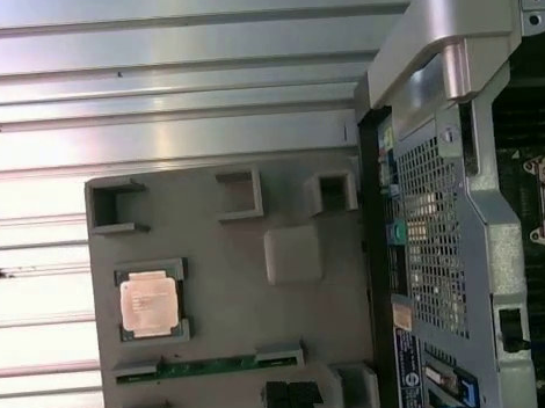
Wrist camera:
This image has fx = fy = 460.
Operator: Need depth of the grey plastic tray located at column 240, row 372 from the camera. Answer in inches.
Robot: 14.4 in from the camera.
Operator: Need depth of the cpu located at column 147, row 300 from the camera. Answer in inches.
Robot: 13.8 in from the camera.
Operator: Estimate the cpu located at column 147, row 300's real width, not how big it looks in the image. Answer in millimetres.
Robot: 43 mm or so.
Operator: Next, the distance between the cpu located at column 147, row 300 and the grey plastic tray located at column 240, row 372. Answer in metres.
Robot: My estimate is 0.093 m.
